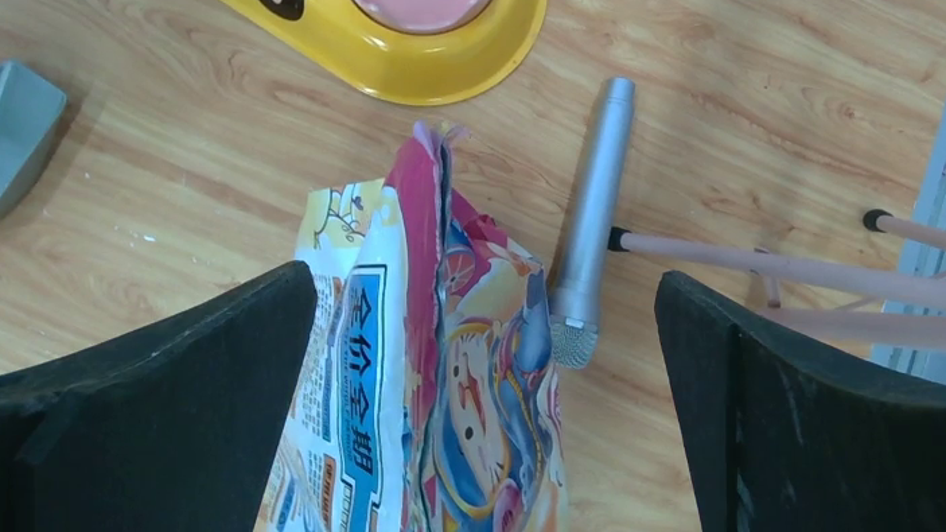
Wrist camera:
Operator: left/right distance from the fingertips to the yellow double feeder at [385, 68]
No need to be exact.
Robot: left by 90 millimetres
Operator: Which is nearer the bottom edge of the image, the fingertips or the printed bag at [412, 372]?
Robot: the printed bag at [412, 372]
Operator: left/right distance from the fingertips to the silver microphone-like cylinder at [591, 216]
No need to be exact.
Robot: right by 72 millimetres
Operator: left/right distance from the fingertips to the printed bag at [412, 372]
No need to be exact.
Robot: left by 24 millimetres
